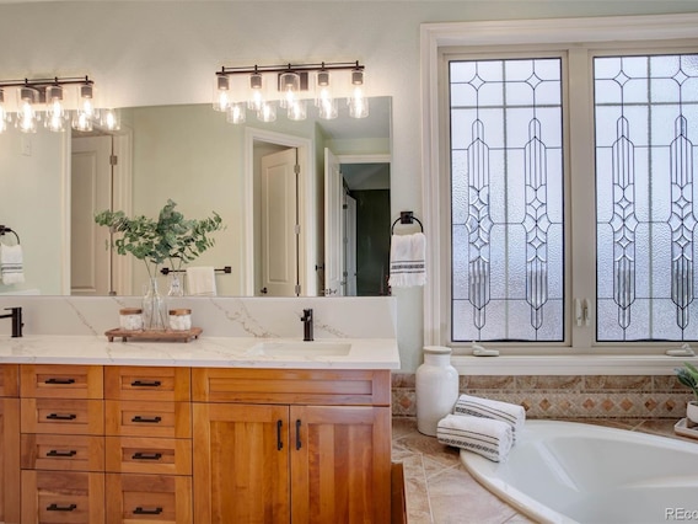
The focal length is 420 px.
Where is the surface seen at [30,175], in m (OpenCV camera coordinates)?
(-1.77, -0.48, 2.37)

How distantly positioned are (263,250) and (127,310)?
716 millimetres

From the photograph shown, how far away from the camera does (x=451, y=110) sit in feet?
7.33

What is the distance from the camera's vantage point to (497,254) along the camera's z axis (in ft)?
7.27

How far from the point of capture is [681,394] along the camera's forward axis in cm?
202

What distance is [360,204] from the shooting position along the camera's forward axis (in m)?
2.15

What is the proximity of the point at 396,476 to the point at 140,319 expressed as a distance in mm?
1399

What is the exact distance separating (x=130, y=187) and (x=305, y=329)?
1.20 m

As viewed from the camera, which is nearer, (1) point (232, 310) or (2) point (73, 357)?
(2) point (73, 357)

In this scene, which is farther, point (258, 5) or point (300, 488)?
point (258, 5)

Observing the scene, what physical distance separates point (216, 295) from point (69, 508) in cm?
105

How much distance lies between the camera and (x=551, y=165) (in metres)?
2.20

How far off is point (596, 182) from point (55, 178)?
2.88 metres

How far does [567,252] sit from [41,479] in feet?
8.51

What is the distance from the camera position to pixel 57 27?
2330mm

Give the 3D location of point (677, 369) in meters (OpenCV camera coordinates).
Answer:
(1.55, 0.51, 2.00)

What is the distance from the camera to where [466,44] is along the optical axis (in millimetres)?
2196

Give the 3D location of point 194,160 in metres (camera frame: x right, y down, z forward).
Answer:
(-0.81, -0.53, 2.23)

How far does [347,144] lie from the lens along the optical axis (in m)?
2.18

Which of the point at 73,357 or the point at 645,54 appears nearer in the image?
the point at 73,357

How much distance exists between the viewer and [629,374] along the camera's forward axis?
2051 millimetres
